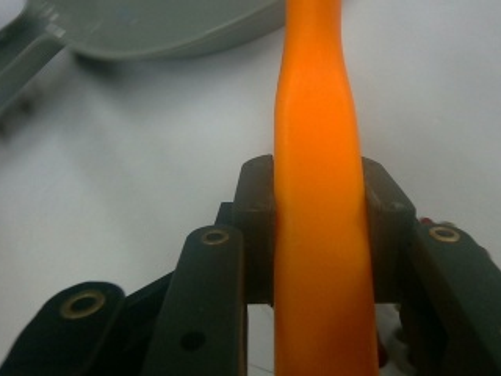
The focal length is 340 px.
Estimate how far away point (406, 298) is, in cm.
7.6
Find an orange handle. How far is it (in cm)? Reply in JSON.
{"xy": [318, 157], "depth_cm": 8.6}
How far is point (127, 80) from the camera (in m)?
0.195
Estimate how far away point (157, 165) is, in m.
0.175
